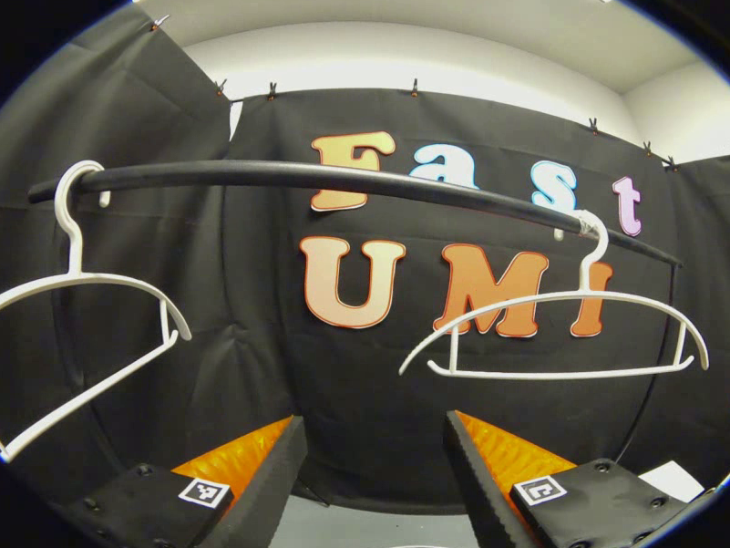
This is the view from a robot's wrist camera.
- how far away is the spot at pixel (366, 363) from the black rail located at (302, 174)
- 835 mm.
- how far away is the spot at pixel (415, 160) from the spot at pixel (466, 114)
- 326 mm.
- how far away is the spot at pixel (488, 355) from the spot at pixel (325, 448)
- 729 mm.
